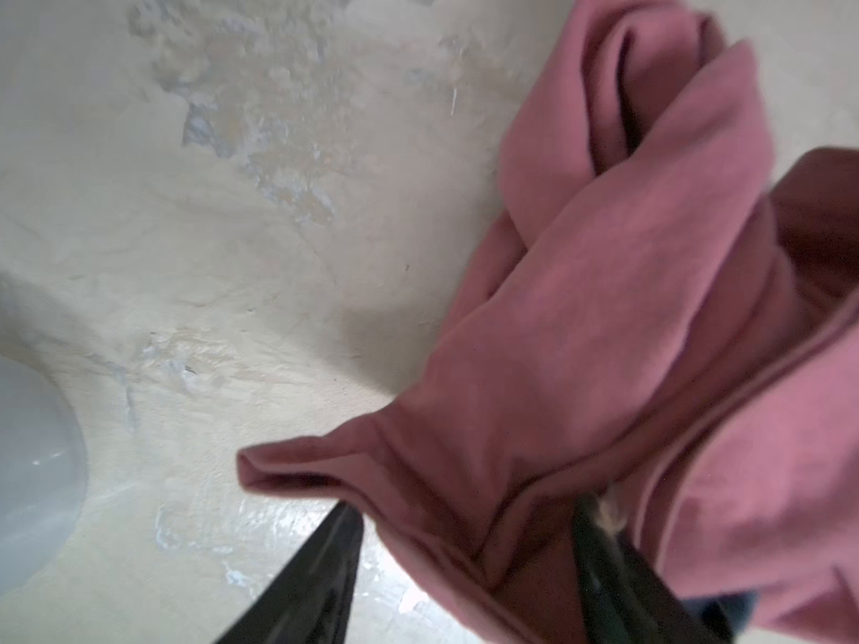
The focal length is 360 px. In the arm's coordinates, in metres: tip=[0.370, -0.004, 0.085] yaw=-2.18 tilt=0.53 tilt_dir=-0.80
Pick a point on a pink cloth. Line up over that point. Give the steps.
Pink cloth: at (756, 408)
Spot straight below the gripper: (446, 441)
Gap right in the image ≈ 0.058 m
Gap up in the image ≈ 0.030 m
Image right, in the arm's axes = (cos(yaw), sin(yaw)) = (cos(-2.18), sin(-2.18)) = (-0.572, -0.820)
Image up, in the arm's axes = (-sin(yaw), cos(yaw)) = (0.820, -0.572)
Move = gap right · image right + gap up · image up = 0.058 · (-0.572, -0.820) + 0.030 · (0.820, -0.572) = (-0.009, -0.065) m
Target = tip + move = (0.370, -0.004) + (-0.009, -0.065) = (0.361, -0.069) m
Distance to move = √((-0.009)² + (-0.065)²) = 0.066 m
Lined up to begin with (within 0.02 m)? 0.066 ≥ 0.02, so no
